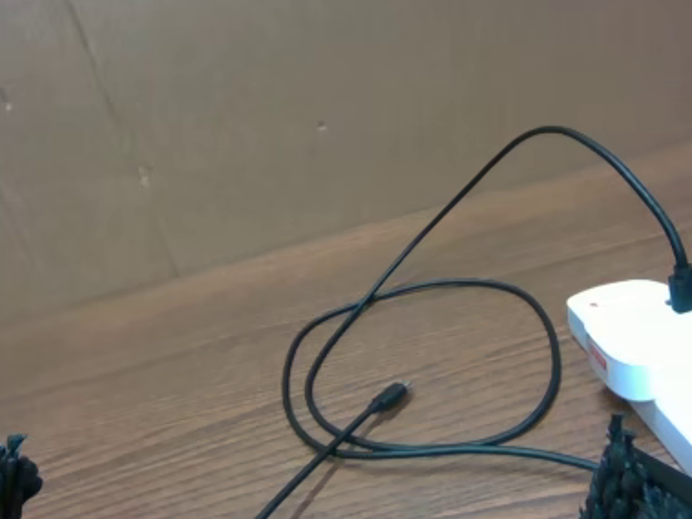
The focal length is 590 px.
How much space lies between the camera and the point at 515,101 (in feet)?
1.958

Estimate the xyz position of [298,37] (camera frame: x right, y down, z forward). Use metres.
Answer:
(-0.045, -0.210, 0.555)

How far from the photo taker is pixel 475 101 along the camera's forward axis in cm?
59.4

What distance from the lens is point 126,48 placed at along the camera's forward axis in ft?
1.792

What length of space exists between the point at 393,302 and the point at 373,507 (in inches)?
7.81

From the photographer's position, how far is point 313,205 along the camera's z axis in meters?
0.625

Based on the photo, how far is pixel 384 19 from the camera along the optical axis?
55.4cm

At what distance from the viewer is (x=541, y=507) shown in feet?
0.959

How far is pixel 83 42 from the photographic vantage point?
1.774ft

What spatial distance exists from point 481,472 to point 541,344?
0.112m

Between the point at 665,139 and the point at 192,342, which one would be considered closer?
the point at 192,342

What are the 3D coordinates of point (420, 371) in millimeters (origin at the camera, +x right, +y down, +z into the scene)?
(49, 75, 402)

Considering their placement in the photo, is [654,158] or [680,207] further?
[654,158]

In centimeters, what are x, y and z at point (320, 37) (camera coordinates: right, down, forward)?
(-2.5, -21.0, 55.7)

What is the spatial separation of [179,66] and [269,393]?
0.329 meters

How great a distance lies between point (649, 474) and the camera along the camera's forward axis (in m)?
0.084

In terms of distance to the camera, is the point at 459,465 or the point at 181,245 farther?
the point at 181,245

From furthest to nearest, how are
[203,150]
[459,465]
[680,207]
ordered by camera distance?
[203,150], [680,207], [459,465]

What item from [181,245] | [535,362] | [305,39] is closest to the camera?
[535,362]

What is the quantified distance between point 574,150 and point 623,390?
37.2cm

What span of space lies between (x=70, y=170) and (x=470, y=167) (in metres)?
0.413

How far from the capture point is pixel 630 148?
2.055ft

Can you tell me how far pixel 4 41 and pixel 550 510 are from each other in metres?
0.585
